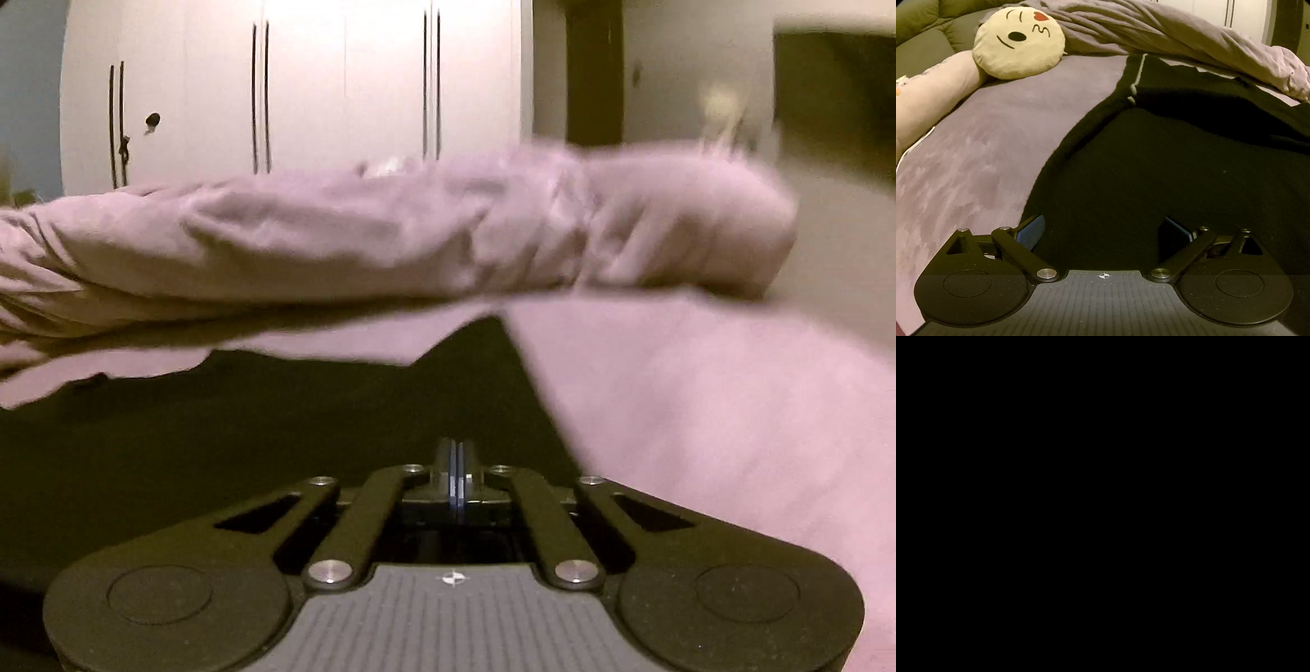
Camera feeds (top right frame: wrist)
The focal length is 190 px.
**how far between the spot at 977,180 and the purple bed at 973,160
Use cm. A rough figure will do. Don't use digits.**
Four centimetres

**How far is the purple bed at 973,160 from me, looking through this camera, in cm? A rough figure will do. Don't use digits.**
Twenty-two centimetres

**Guess how far the black garment at 1167,165 is from the lens. Use cm. A rough figure will do. Don't use digits.**
Eighteen centimetres

**i need the depth for the spot at 1088,103
Use cm. A rough figure will do. Don't use digits.**
Thirty centimetres

**What distance separates the spot at 1146,127 from the camera, in cm? A rough figure will do. Don't use digits.**
Twenty-three centimetres

**what is distance of the spot at 977,180 to the camera
Use cm. A rough figure will do. Don't use digits.**
Nineteen centimetres

**Depth to the spot at 1070,8, please. Use cm. A rough figure will do. Don't use digits.**
Forty-nine centimetres

**Quick one: the spot at 1122,6 or the spot at 944,106, which is farther out from the camera?**
The spot at 1122,6

